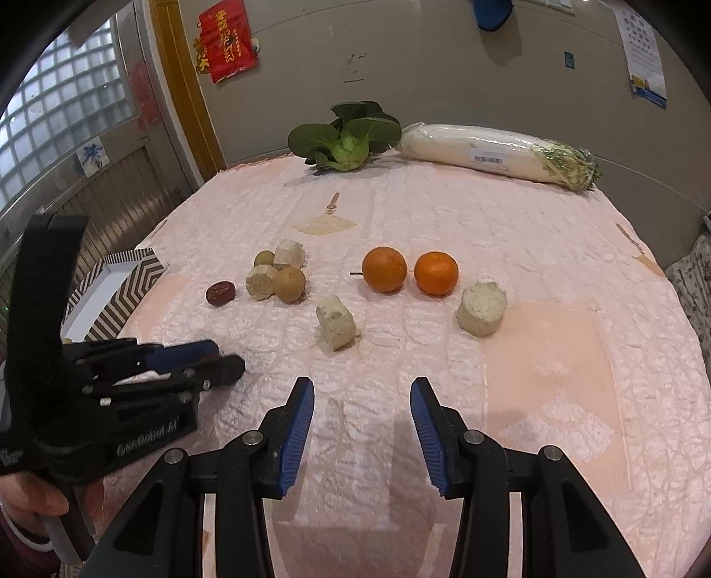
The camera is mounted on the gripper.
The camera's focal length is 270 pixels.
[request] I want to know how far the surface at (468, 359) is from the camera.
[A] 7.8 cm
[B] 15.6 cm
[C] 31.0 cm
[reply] B
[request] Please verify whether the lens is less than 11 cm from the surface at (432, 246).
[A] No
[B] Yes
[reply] A
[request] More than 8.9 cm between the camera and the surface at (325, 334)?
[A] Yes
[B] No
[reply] A
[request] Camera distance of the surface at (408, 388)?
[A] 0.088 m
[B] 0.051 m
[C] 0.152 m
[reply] C
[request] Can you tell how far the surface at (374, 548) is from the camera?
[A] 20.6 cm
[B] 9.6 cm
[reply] B
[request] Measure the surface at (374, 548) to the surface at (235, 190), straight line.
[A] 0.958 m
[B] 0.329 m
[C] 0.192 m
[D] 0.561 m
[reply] D
